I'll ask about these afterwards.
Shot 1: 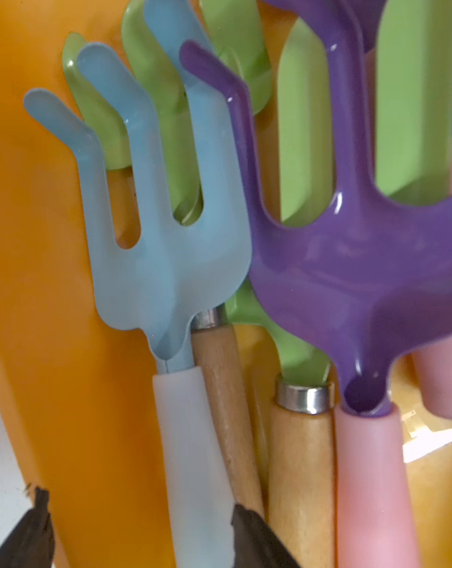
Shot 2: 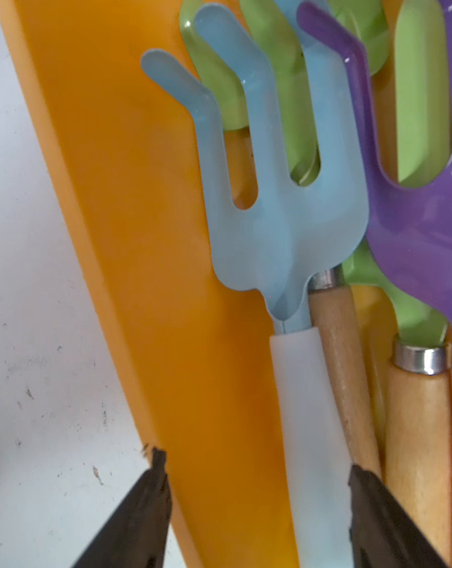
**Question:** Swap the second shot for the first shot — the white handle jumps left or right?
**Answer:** left

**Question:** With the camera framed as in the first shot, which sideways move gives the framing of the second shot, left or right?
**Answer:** left

